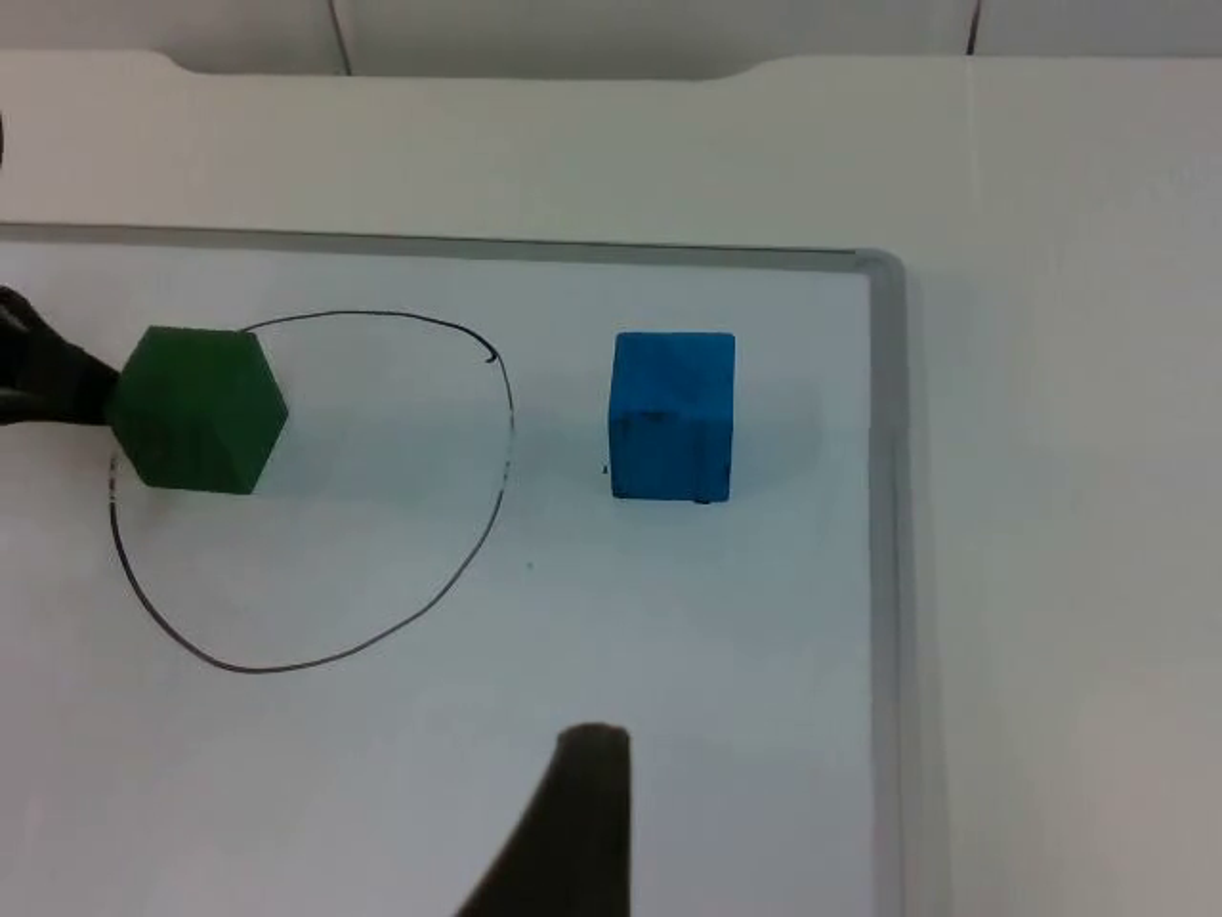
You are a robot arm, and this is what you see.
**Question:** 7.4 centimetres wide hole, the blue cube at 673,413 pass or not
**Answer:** Yes

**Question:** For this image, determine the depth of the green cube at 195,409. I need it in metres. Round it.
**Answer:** Depth: 0.46 metres.

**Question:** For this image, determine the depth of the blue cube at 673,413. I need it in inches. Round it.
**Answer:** Approximately 17 inches.

